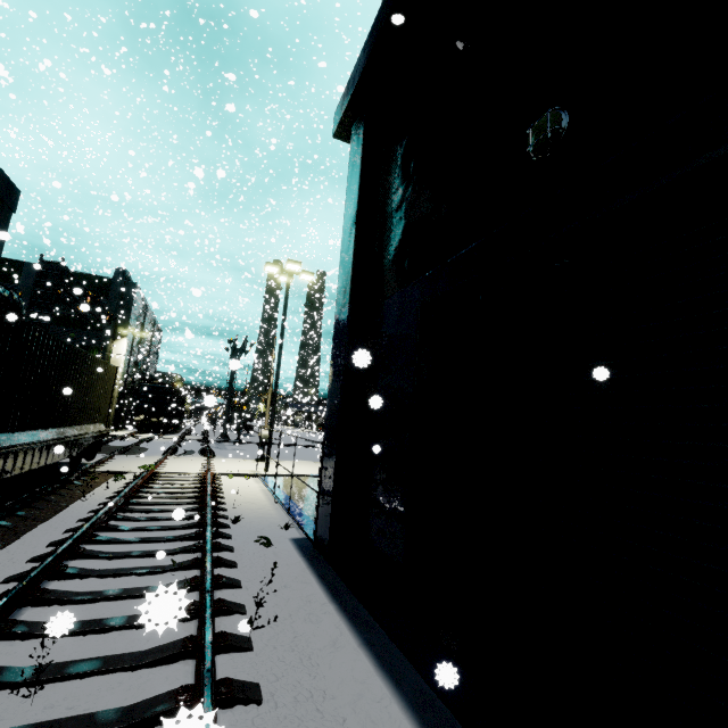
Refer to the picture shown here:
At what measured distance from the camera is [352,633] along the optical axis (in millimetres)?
4555

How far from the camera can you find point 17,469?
8.18 meters

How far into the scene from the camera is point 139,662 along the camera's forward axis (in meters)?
3.50

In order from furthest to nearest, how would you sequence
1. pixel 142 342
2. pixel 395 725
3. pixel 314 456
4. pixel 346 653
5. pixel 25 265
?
1. pixel 142 342
2. pixel 25 265
3. pixel 314 456
4. pixel 346 653
5. pixel 395 725

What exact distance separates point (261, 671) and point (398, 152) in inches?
339

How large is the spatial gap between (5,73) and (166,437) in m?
28.8

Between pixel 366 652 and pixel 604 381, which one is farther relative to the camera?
pixel 366 652

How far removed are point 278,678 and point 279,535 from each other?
485cm

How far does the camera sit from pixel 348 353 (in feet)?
24.6

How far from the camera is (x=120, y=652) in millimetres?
3717

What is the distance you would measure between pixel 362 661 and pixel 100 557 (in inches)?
183

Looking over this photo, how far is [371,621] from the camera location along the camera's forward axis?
4.86 metres

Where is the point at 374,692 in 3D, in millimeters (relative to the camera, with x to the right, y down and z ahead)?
(106, 3207, 3557)

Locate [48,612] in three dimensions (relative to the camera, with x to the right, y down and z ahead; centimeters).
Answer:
(-374, 295, 432)

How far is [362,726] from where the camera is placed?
10.3 ft

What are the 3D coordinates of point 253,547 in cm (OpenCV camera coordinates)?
(-218, 362, 716)

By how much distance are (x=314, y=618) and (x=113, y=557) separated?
3.64 meters

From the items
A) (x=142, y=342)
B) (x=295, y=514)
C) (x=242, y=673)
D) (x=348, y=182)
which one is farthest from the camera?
(x=142, y=342)

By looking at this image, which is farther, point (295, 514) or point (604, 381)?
point (295, 514)

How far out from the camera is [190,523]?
7.89 metres

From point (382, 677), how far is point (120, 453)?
2053 centimetres

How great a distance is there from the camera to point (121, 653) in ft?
11.9
